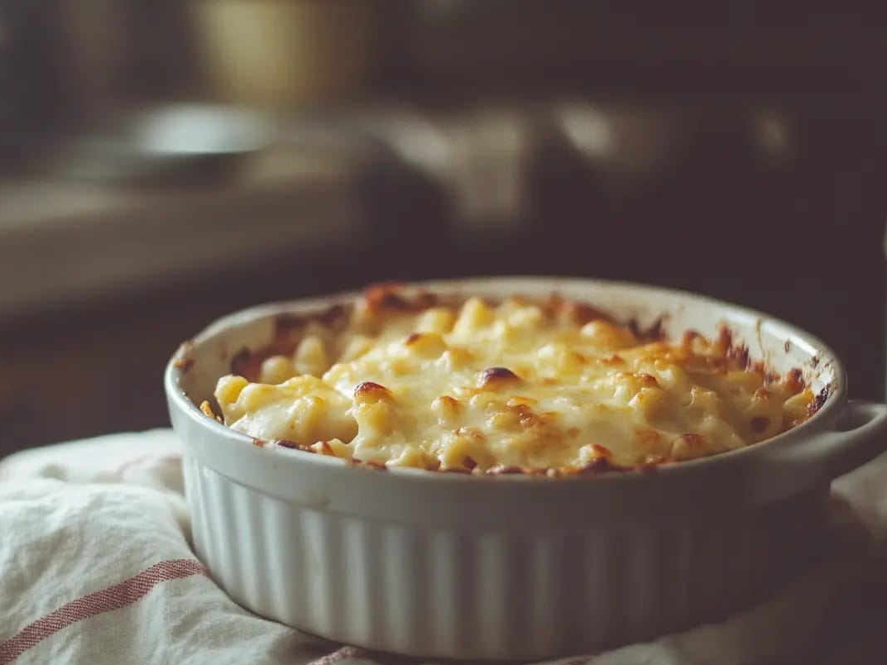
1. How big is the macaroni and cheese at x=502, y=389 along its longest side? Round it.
about 20 centimeters
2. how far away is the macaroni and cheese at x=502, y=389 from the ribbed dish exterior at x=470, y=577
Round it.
about 9 centimeters
